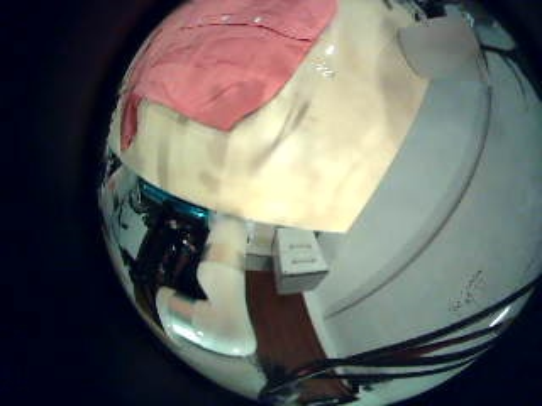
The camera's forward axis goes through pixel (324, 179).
Next, the distance between point <425, 131> and point <329, 136>.
Answer: roughly 72.6 cm
Is point <371, 87> in excess of 50 cm from the lens? (Y/N)
Answer: N
How far does point <320, 244> lie from the point of view of this shot?
Answer: roughly 117.3 cm
How far away from the viewer does point <312, 87> sit?
Answer: roughly 19.5 cm
Distance of point <285, 112> from the lens?
Answer: roughly 20.1 cm
What is the Euclidean distance between point <371, 87> and point <320, 244>?
Answer: roughly 128.0 cm
When you look at this photo, can you tell me which of the two, point <315, 105> or point <425, 131>, is positioned farther away from the camera that took it?
Answer: point <425, 131>
